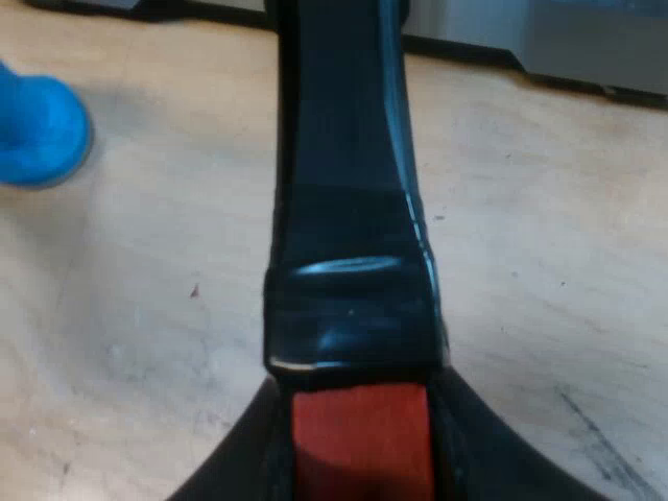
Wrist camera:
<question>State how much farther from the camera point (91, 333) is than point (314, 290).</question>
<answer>0.167 m, approximately.</answer>
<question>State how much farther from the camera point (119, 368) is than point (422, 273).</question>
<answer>0.162 m, approximately.</answer>
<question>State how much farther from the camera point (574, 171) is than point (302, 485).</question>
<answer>0.181 m, approximately.</answer>
